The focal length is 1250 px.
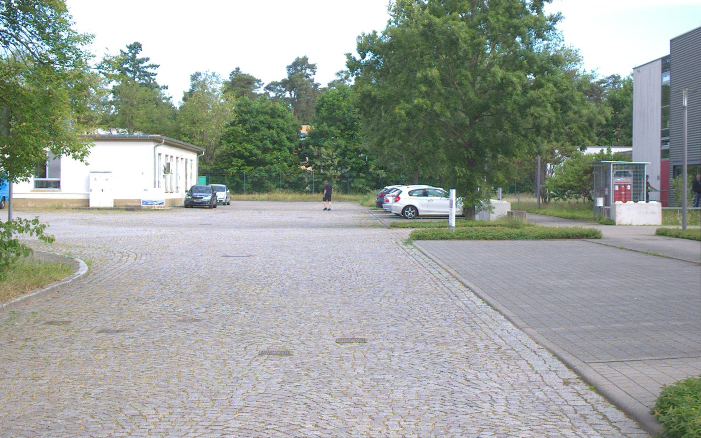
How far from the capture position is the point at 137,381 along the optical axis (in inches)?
398

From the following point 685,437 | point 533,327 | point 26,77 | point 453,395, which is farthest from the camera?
point 26,77

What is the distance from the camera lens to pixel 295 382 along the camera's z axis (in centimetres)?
1006

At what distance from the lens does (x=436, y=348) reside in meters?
12.3

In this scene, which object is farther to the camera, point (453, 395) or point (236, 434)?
point (453, 395)

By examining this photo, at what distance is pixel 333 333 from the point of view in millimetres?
13375

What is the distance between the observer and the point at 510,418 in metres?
8.74

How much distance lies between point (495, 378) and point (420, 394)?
119 cm

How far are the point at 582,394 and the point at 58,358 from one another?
15.5 feet

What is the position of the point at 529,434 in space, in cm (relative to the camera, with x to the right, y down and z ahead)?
(119, 143, 820)

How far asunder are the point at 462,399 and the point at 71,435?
3005 millimetres

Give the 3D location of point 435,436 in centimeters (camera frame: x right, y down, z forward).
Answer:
(56, 142, 805)

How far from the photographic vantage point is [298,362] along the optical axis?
11312 millimetres

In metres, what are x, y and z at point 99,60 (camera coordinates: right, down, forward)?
(-3.29, -2.03, 16.57)

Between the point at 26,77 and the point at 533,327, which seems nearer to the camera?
the point at 533,327

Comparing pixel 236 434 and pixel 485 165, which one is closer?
pixel 236 434

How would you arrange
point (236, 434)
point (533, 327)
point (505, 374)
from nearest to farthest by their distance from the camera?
point (236, 434), point (505, 374), point (533, 327)

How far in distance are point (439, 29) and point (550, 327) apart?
28918mm

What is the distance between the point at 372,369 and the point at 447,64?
3210 cm

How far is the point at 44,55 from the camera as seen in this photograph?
1675 centimetres

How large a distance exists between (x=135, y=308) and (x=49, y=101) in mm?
2879

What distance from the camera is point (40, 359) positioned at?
1135cm

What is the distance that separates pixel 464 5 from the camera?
4350 centimetres
